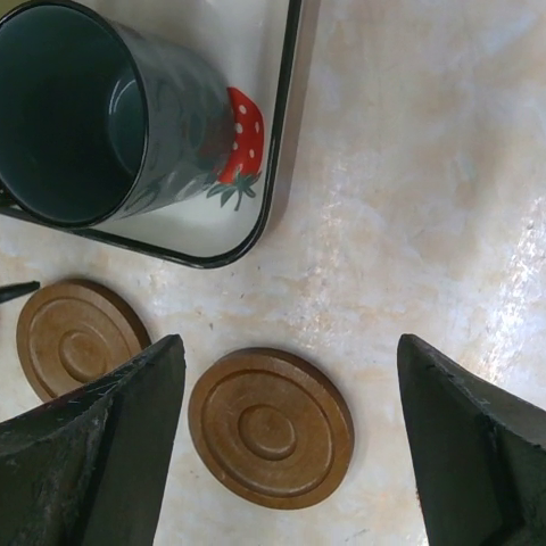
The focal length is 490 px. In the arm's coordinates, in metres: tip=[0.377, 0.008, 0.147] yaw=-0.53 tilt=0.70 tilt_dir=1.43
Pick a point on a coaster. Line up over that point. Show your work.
Coaster: pixel (271, 427)
Where the gripper would land: (366, 262)
Gap right in the image ≈ -0.056 m
Gap up in the image ≈ -0.110 m
Image right, in the arm's axes = (cos(yaw), sin(yaw)) = (cos(-0.53), sin(-0.53)) = (0.863, -0.506)
Image up, in the arm's axes = (-sin(yaw), cos(yaw)) = (0.506, 0.863)
Move = gap right × image right + gap up × image up = -0.056 × (0.863, -0.506) + (-0.110) × (0.506, 0.863) = (-0.104, -0.067) m
Goal = tip + move = (0.377, 0.008) + (-0.104, -0.067) = (0.273, -0.059) m
Distance to move = √((-0.104)² + (-0.067)²) = 0.124 m
Already lined up (within 0.02 m)? 0.124 ≥ 0.02, so no
